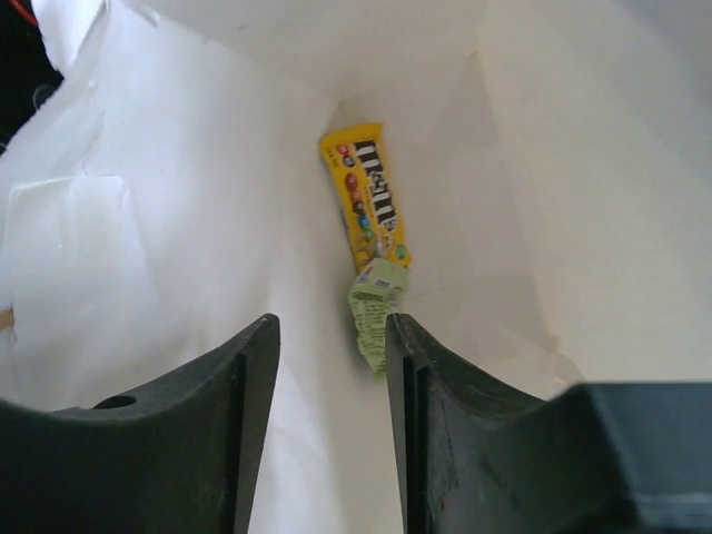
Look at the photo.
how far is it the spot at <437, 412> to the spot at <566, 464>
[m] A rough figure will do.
0.03 m
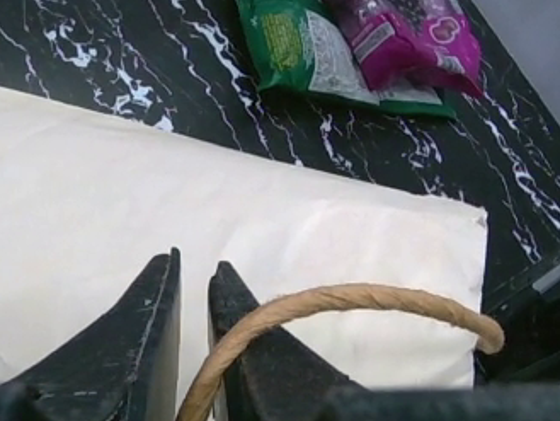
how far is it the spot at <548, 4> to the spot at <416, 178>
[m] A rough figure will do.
0.33 m
